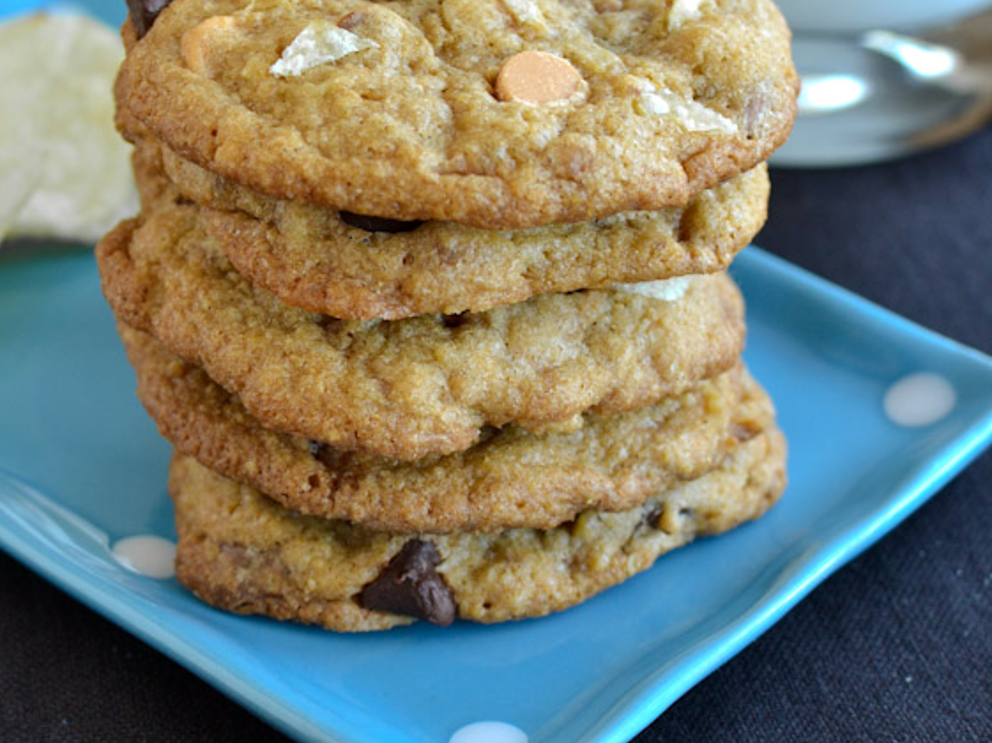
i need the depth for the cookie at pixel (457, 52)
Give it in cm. Close to 31 centimetres.
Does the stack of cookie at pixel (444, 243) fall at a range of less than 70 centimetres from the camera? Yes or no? Yes
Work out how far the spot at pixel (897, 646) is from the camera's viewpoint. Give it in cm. Close to 33 centimetres.
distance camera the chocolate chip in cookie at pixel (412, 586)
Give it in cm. Estimated at 32 centimetres.
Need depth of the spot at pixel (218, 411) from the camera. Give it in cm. Approximately 32 centimetres.
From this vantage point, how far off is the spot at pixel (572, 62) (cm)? Estimated at 31 centimetres.
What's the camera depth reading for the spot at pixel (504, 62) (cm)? 31 centimetres, roughly.
